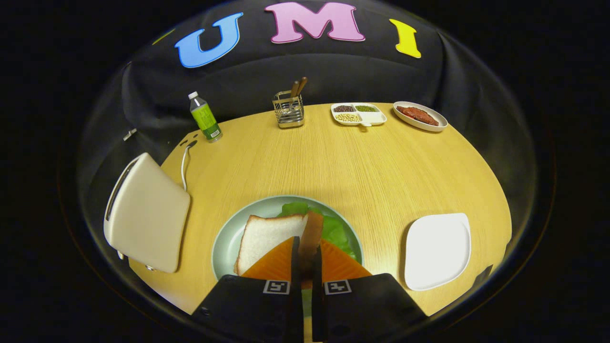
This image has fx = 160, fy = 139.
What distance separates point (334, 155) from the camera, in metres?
0.322 metres

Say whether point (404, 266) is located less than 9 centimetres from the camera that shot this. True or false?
false

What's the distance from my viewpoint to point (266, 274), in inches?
3.1 inches

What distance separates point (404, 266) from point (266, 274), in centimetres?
19.0 centimetres

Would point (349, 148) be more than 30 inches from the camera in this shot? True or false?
false

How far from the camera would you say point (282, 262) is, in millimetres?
96 millimetres

